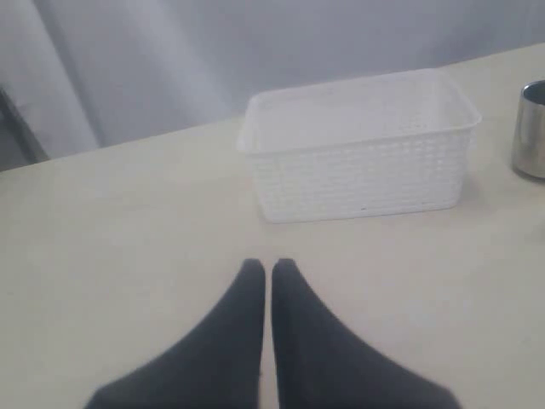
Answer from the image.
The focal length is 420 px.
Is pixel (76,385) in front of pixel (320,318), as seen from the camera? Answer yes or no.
no
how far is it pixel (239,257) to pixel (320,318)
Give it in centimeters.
32.2
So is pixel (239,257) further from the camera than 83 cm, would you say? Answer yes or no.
no
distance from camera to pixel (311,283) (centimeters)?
35.4
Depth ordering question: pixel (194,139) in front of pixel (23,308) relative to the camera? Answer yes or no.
no
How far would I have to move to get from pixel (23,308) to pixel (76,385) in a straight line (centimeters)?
12.1
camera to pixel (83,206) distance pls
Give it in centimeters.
53.4
